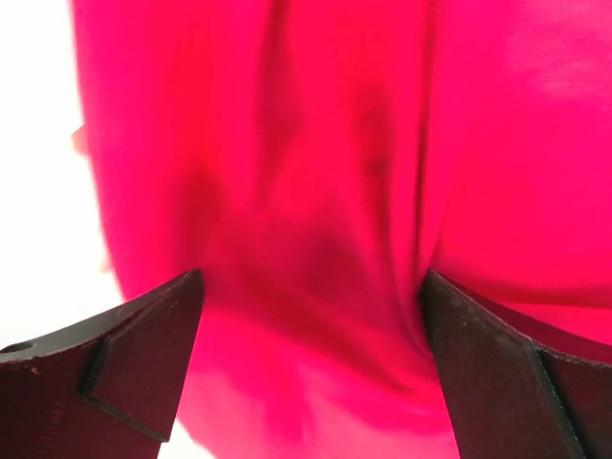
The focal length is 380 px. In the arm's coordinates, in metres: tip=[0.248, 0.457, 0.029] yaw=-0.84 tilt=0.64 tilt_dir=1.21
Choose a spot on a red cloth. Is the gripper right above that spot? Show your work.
Red cloth: at (316, 152)
Spot straight below the gripper: (310, 280)
Offset right in the image ≈ 0.004 m
Offset up in the image ≈ 0.050 m
Image right, in the arm's axes = (cos(yaw), sin(yaw)) = (cos(-0.84), sin(-0.84)) = (0.667, -0.745)
Image up, in the arm's axes = (-sin(yaw), cos(yaw)) = (0.745, 0.667)
Move = offset right × image right + offset up × image up = 0.004 × (0.667, -0.745) + 0.050 × (0.745, 0.667) = (0.040, 0.030) m
New position = tip + move = (0.248, 0.457) + (0.040, 0.030) = (0.288, 0.487) m
Distance to move = √(0.040² + 0.030²) = 0.050 m
Lined up (within 0.02 m)? 0.050 ≥ 0.02, so no
